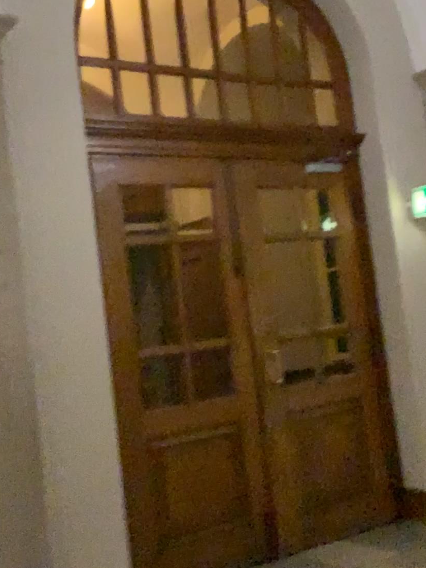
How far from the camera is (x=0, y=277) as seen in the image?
168 inches

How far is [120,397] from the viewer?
4965 mm

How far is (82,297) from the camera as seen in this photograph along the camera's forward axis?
459 cm

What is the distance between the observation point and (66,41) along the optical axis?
473cm

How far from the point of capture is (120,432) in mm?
4910

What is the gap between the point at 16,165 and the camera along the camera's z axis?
4.50 m

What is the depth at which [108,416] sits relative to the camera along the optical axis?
466 cm

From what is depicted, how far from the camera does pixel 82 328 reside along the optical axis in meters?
4.57

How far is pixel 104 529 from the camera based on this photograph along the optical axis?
455 cm
